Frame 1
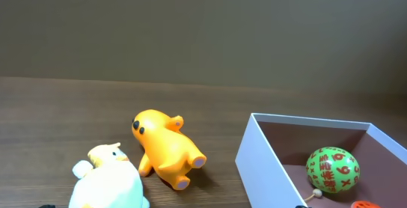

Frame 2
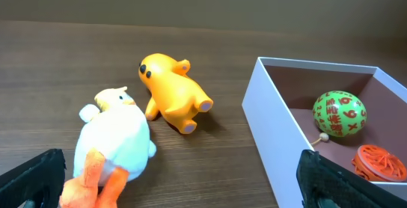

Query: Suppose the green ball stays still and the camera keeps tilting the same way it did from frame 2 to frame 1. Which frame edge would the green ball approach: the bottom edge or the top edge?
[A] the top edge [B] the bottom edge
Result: B
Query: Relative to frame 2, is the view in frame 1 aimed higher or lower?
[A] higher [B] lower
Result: A
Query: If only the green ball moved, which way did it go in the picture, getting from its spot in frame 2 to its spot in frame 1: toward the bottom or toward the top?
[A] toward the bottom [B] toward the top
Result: A
